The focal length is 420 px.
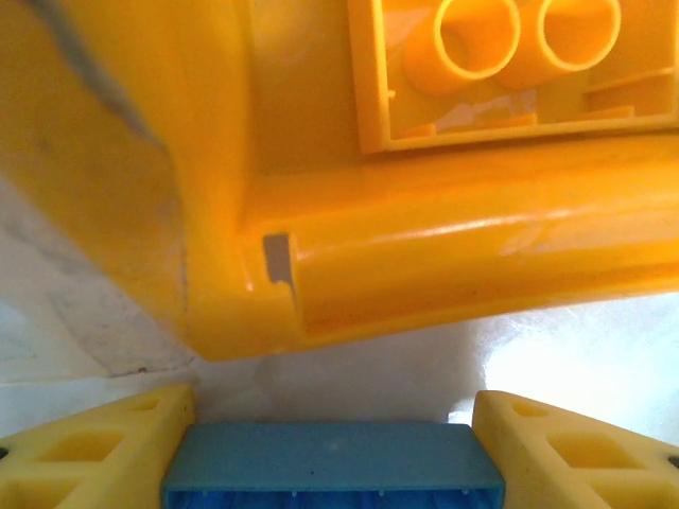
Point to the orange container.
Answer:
(446,255)

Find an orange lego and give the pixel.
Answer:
[499, 64]

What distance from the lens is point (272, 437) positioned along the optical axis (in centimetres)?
8.2

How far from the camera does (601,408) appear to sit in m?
0.103

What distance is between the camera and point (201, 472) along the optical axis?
7.3cm

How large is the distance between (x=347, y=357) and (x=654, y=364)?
7.6cm

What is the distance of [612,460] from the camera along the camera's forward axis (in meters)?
0.070

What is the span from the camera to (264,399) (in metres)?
0.095

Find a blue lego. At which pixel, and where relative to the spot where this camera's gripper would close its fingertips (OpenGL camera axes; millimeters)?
[332, 467], offset (-1, -3, 19)

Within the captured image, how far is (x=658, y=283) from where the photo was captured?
6.1 centimetres

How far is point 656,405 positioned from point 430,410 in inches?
2.30

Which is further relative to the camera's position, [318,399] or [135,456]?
[318,399]

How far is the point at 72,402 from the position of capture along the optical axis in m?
0.092

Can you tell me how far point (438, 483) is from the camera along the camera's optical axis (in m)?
0.073

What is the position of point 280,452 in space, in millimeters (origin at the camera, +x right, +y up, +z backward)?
(-10, -36, -78)

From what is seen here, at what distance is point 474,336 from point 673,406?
57 millimetres

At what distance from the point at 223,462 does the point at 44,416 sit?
0.157ft

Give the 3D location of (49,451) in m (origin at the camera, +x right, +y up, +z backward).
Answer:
(-0.046, -0.031, -0.067)

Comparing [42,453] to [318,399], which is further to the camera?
[318,399]
